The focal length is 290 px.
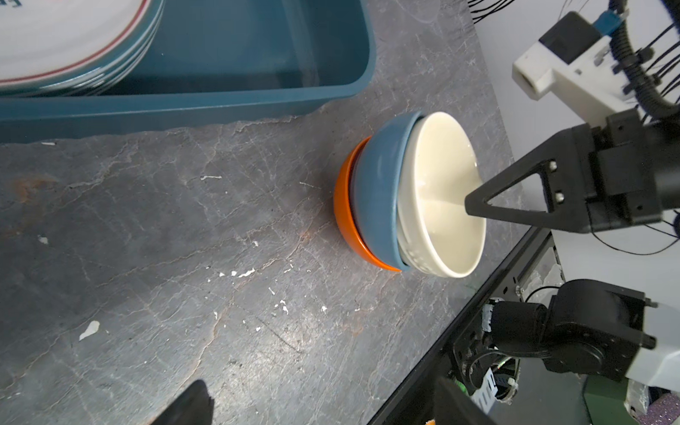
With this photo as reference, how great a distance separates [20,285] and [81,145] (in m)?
0.081

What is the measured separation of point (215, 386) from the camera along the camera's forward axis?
0.193m

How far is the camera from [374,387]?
27.7 cm

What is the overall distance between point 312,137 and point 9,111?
0.205m

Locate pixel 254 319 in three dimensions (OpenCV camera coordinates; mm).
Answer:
(-67, 79, 218)

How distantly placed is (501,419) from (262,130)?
1.519 ft

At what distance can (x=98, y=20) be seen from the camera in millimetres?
154

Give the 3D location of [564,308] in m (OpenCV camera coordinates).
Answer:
(0.241, 0.098, 0.319)

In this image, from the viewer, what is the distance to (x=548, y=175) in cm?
21.3

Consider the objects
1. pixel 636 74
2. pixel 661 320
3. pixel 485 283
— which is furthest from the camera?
pixel 485 283

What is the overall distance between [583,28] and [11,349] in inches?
15.58

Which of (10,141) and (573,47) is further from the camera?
(573,47)

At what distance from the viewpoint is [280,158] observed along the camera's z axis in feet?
0.836

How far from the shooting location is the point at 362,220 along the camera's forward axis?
8.30 inches

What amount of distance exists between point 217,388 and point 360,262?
161 mm

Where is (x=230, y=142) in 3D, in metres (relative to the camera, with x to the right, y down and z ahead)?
(-0.088, -0.052, 0.230)

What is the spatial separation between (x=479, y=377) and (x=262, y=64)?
0.408 metres

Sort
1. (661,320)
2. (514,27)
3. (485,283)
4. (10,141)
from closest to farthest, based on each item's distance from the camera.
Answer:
(10,141) → (661,320) → (485,283) → (514,27)

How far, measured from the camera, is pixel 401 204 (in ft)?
0.623

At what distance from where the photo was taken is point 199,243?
203 millimetres

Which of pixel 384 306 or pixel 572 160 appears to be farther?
pixel 384 306

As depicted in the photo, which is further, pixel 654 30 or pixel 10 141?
pixel 654 30

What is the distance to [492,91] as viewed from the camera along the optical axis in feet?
1.777
